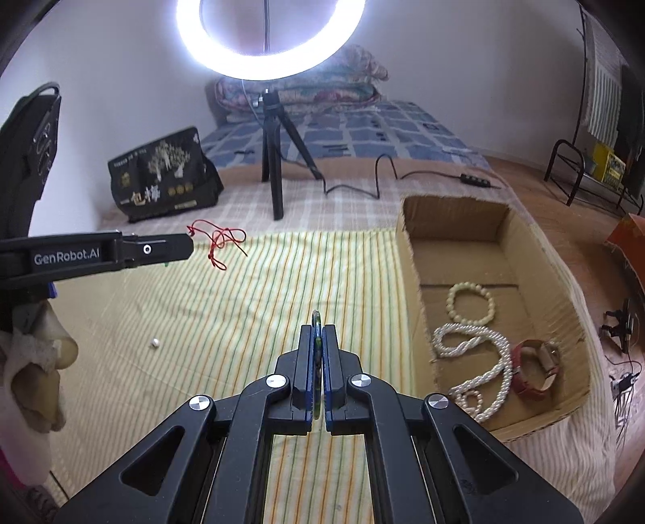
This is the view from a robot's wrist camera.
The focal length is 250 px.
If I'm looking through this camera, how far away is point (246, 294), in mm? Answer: 268mm or so.
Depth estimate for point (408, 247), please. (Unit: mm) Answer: Estimated at 209mm.
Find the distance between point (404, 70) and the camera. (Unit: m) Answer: About 1.045m.
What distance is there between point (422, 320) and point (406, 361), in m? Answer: Close to 0.057m.
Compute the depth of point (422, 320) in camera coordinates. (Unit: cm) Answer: About 16.7cm from the camera.
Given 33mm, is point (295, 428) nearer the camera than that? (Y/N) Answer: N
